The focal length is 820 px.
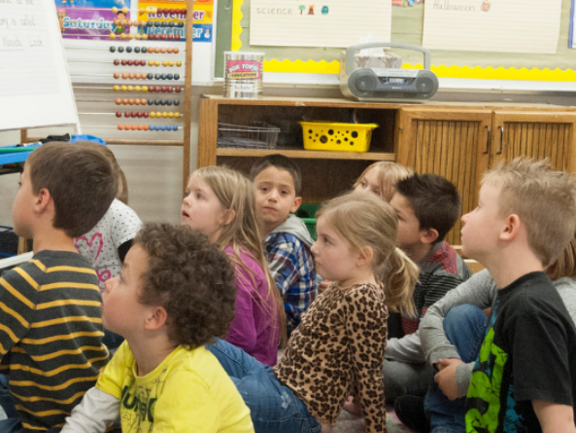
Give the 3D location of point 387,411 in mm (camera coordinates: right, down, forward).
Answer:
(215, 427, 1839)

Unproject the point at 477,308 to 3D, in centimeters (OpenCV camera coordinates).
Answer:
(38, 19, 171)

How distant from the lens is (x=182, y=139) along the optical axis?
11.4 feet

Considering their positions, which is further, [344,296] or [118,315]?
[344,296]

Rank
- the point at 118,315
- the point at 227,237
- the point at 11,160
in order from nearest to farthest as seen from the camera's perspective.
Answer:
the point at 118,315 < the point at 227,237 < the point at 11,160

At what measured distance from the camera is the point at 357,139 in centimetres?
326

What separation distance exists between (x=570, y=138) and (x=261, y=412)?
7.65 ft

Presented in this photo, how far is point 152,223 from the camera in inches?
46.6

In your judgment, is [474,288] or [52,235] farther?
[474,288]

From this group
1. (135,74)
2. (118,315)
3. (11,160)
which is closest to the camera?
(118,315)

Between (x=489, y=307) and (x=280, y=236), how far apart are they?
0.49 metres

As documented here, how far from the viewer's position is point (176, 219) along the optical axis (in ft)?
11.8

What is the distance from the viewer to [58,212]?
49.5 inches

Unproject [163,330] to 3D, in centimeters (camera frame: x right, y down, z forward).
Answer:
(-17, 16, 113)

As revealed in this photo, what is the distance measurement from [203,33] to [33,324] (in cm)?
237

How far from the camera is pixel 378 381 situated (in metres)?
1.51

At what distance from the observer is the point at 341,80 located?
11.2 ft

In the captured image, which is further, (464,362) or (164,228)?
(464,362)

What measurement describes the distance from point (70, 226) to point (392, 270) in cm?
81

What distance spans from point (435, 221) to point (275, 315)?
0.50m

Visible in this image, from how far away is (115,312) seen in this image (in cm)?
113

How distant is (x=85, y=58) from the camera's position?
10.8 ft

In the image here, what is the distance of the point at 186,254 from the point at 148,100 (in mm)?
2351
